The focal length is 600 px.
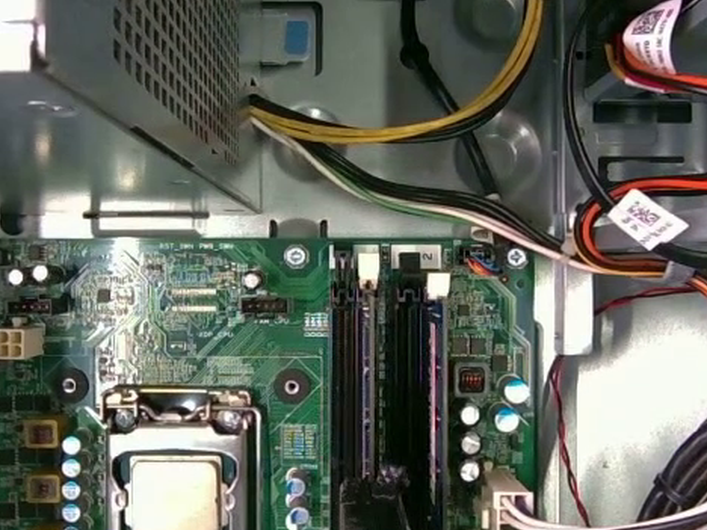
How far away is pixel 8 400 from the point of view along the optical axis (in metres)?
0.196

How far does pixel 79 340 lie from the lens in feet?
0.647

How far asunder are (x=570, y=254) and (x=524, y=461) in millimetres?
68

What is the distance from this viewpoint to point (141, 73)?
0.088 metres

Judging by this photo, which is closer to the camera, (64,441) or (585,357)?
(64,441)

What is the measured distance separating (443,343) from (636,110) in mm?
106

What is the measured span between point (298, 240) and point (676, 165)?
0.426ft

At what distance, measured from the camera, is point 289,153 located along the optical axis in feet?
0.683

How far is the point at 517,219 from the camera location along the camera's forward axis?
0.193 metres

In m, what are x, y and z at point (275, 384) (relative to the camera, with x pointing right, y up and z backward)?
(-0.026, -0.039, -0.196)

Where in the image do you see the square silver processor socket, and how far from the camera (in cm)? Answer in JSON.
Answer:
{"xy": [172, 506], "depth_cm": 19.1}

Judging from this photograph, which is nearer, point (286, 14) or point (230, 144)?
point (230, 144)

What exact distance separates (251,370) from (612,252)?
0.391ft

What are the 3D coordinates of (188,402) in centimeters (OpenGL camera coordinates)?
(-5.5, -4.5, -19.5)

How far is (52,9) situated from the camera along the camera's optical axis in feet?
0.197

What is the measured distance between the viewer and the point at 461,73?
0.210 meters

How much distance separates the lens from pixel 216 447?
0.192 metres

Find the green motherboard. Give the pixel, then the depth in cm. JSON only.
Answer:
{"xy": [201, 325], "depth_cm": 19.8}

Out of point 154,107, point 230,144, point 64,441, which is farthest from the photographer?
point 64,441
